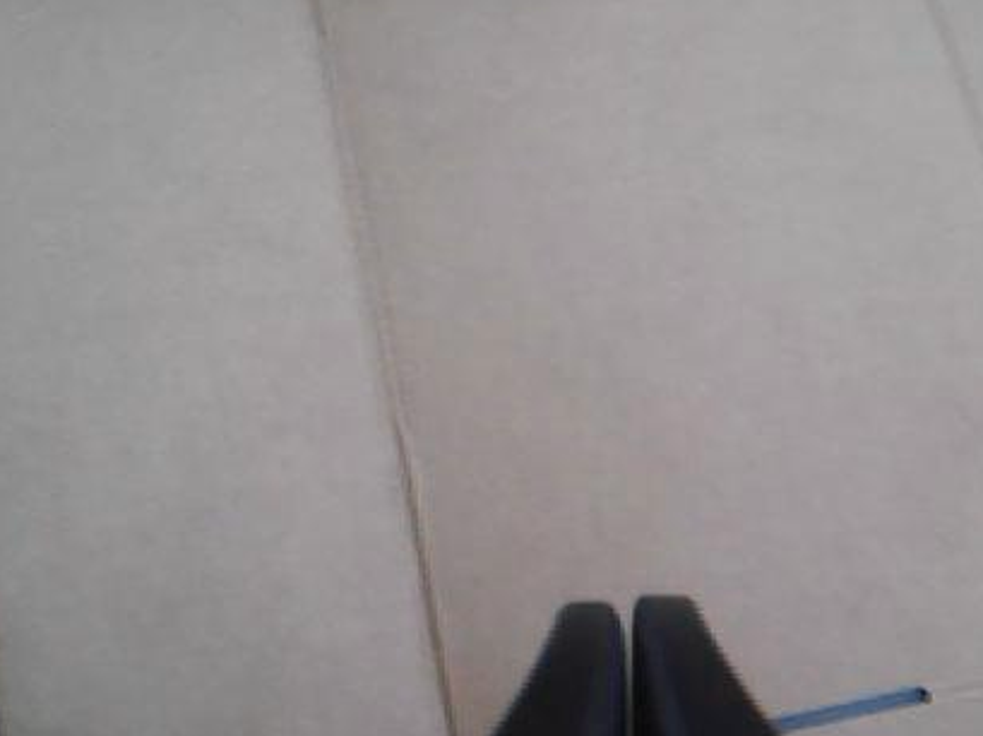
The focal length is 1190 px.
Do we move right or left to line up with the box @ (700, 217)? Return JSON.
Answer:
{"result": "right"}
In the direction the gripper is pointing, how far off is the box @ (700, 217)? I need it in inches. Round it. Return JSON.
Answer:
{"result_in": 8}
